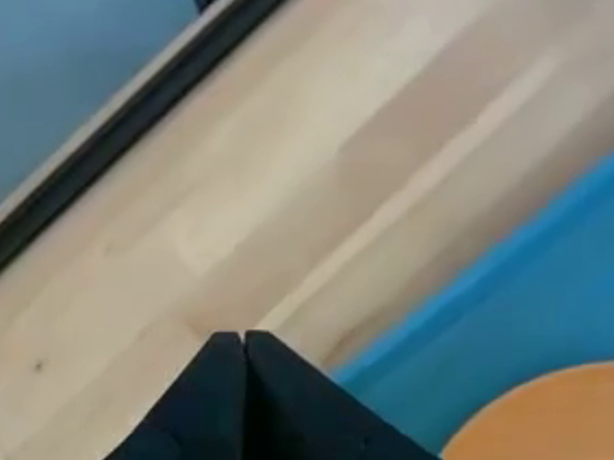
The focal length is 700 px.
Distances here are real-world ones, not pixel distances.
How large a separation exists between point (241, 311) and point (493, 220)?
6.53 inches

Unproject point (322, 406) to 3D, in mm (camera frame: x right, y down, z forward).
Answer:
(1, 19, 79)

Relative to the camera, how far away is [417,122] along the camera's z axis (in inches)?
18.83

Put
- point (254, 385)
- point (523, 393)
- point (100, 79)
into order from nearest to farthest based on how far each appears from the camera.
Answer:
point (254, 385) → point (523, 393) → point (100, 79)

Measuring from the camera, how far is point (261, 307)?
45.5 cm

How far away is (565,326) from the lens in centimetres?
44.5

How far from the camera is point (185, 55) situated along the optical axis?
18.93 inches

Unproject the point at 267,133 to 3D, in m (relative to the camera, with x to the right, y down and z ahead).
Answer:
(-0.028, -0.065, 0.479)

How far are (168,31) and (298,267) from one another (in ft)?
3.698

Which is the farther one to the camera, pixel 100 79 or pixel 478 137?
pixel 100 79

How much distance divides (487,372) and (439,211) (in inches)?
4.00

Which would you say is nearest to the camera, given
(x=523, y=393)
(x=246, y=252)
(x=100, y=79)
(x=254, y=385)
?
(x=254, y=385)

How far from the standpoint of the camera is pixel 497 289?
451 millimetres

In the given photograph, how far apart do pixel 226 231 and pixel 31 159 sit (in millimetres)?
1087

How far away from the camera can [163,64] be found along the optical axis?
0.478m

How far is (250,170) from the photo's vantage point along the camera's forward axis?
474mm

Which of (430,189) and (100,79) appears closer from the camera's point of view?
(430,189)

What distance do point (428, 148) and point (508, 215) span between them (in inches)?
2.53

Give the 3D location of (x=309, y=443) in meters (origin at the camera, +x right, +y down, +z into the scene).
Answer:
(0.000, 0.021, 0.070)

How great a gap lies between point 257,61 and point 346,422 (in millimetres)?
439

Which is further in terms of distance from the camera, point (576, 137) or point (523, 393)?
point (576, 137)

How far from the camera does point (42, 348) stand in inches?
17.74

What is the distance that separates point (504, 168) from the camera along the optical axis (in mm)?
471
